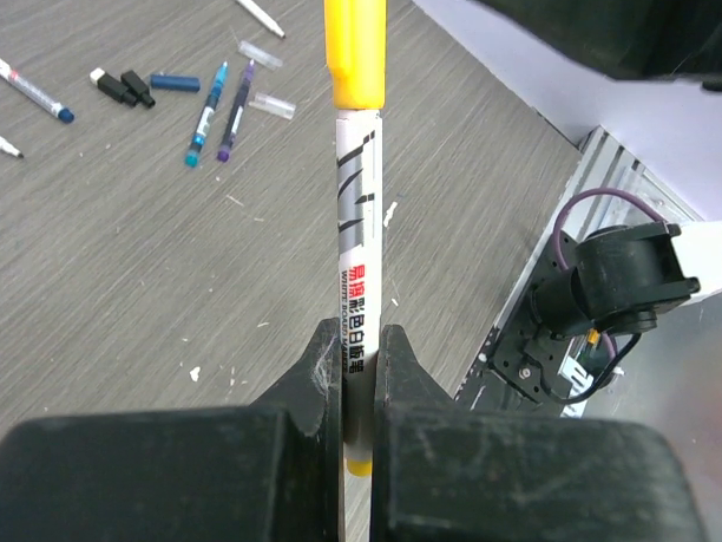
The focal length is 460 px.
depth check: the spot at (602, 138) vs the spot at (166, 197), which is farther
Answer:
the spot at (602, 138)
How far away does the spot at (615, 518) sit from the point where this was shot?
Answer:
3.3 centimeters
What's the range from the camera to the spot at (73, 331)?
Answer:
32.9 centimeters
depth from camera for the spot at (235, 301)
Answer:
37.9 centimeters
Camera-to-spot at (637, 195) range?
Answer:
62.1 centimeters
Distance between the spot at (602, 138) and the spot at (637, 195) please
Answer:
9.2 centimeters
